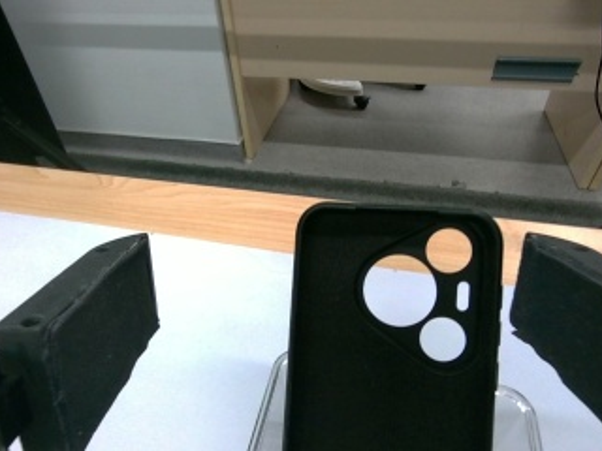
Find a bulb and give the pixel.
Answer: The camera can't see the bulb from here.
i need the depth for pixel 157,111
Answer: The camera is 1.51 m from pixel 157,111.
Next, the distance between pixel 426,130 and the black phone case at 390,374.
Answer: Around 1.67 m, point to point.
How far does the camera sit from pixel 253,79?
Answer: Somewhere near 1.48 m.
